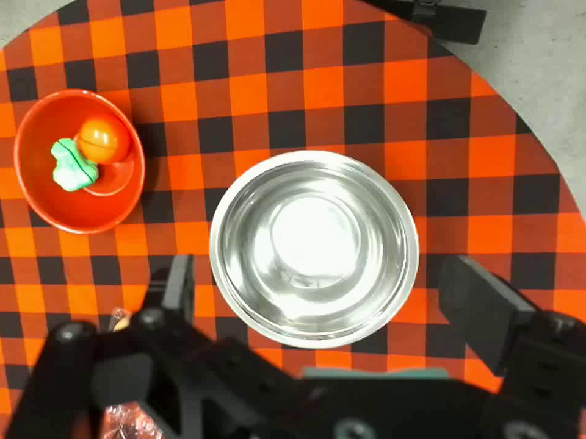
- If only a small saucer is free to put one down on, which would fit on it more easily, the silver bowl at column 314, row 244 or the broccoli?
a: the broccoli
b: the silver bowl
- a
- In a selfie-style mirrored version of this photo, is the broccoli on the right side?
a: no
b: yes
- b
